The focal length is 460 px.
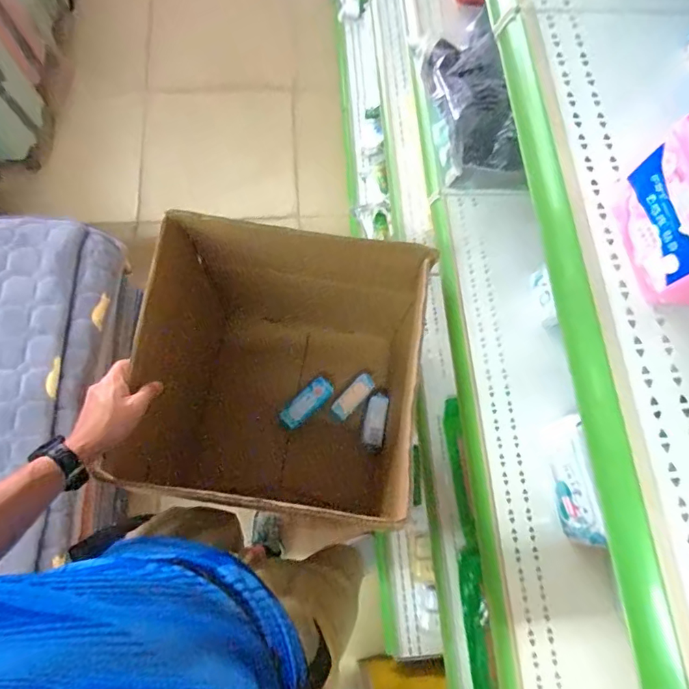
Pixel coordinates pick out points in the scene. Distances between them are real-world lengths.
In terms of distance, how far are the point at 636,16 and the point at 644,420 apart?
0.436m

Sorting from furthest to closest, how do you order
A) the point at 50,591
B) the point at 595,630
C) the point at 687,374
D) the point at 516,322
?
the point at 516,322, the point at 595,630, the point at 687,374, the point at 50,591

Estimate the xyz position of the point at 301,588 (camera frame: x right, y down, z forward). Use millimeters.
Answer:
(-61, 347, 654)

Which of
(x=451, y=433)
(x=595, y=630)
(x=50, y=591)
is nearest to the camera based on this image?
(x=50, y=591)

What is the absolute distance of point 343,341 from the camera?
1109mm

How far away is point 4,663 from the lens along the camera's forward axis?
23.4cm

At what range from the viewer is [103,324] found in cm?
106.5

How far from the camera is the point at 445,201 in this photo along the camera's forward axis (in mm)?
781

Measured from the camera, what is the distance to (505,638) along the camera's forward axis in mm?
593

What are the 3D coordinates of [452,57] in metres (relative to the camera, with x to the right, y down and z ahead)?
(0.181, -0.484, 0.774)

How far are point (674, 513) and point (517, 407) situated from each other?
341 mm

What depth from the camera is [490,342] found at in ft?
2.310

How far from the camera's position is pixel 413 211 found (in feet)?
3.929

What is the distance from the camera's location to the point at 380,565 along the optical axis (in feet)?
4.216

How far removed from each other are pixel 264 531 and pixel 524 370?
97.3 cm

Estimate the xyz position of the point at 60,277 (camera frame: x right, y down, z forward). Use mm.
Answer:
(-642, -151, 1041)

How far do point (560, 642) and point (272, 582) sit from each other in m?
0.380

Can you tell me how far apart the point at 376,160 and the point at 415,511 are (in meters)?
1.126

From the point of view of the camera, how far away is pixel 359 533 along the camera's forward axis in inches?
53.38

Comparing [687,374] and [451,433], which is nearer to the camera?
[687,374]

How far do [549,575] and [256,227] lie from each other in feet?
2.074

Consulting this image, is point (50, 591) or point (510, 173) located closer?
point (50, 591)

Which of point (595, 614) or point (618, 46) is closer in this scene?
point (618, 46)
